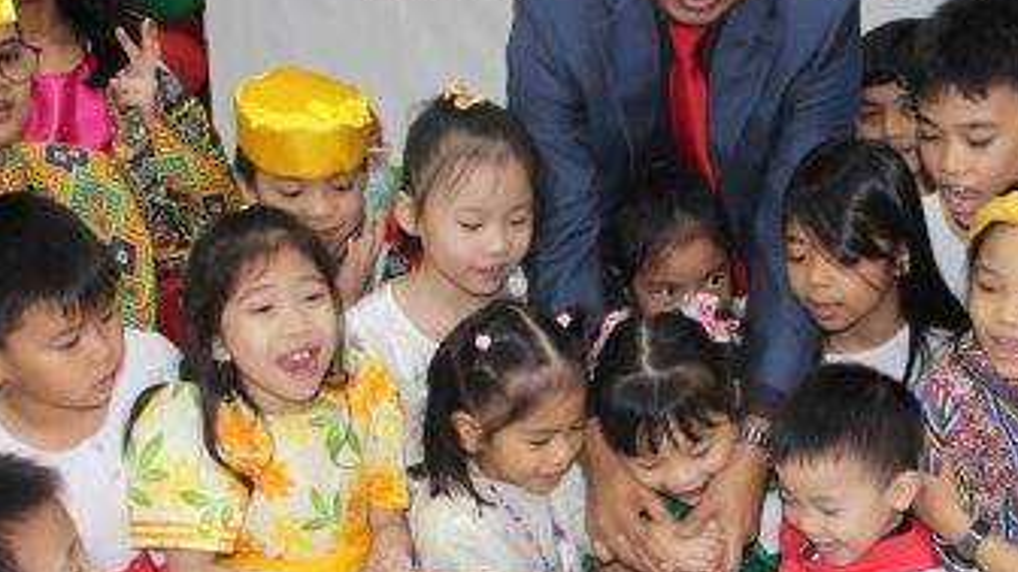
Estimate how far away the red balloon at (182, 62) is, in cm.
478.5
